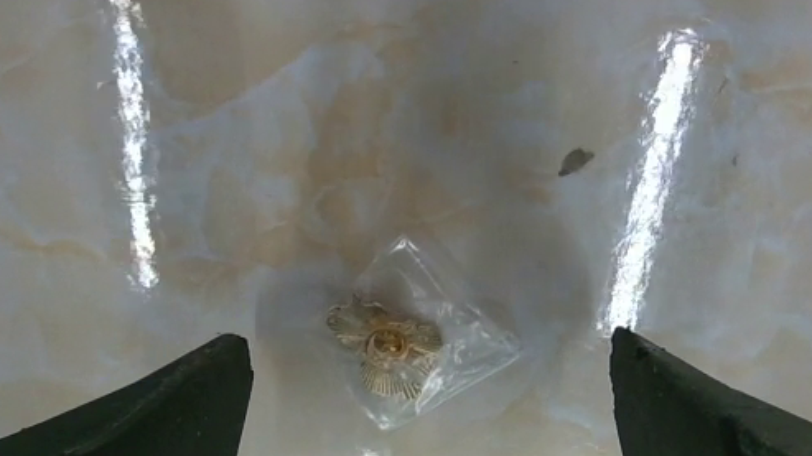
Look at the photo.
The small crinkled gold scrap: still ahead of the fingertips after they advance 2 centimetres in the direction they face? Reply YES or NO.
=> NO
